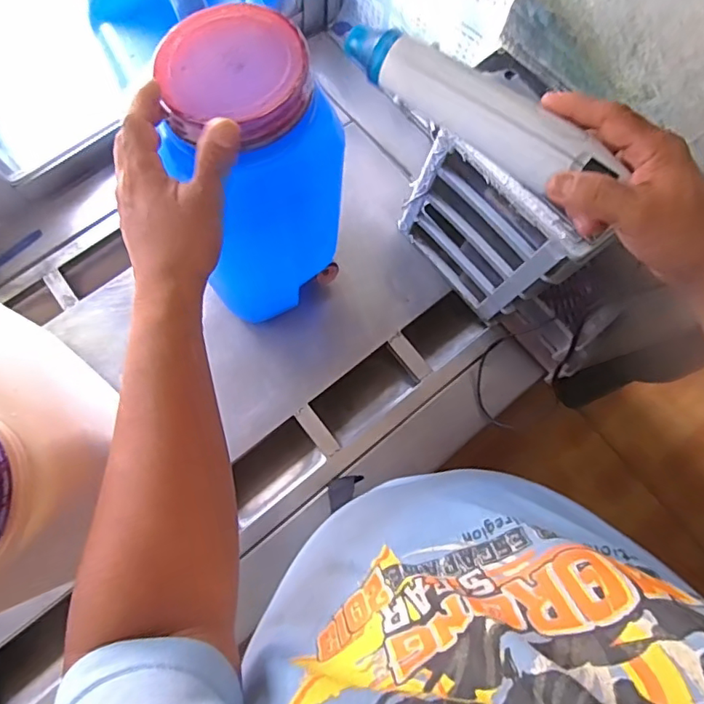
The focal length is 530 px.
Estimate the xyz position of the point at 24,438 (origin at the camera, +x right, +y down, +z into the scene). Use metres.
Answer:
(-0.223, 0.058, 0.352)

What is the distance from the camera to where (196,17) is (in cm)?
38.8

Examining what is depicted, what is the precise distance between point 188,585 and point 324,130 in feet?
1.17

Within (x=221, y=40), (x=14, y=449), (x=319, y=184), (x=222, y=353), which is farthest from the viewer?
(x=222, y=353)

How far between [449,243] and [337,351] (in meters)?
0.23

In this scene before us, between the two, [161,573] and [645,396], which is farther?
[645,396]

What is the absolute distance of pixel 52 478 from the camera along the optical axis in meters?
0.36

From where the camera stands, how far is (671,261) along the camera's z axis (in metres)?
0.32

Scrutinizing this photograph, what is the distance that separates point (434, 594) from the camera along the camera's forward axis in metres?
0.30

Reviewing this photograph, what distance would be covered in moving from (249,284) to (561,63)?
447 millimetres

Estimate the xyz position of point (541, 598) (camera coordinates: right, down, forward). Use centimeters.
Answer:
(9.6, 12.4, 28.8)

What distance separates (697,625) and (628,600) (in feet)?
0.10

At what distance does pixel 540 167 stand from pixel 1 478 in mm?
382

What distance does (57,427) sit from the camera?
14.75 inches

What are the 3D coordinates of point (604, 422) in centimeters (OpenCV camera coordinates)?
(73.6, 19.9, 162.4)

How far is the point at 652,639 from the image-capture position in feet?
0.79

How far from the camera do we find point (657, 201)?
30.6cm

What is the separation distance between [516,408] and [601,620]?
3.900ft

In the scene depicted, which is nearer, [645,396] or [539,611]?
[539,611]

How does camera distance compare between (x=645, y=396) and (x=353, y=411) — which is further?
(x=645, y=396)

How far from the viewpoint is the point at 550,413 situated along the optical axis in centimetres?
141.8

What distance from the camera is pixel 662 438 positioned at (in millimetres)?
1529

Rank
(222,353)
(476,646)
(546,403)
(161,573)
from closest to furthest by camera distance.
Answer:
(476,646), (161,573), (222,353), (546,403)
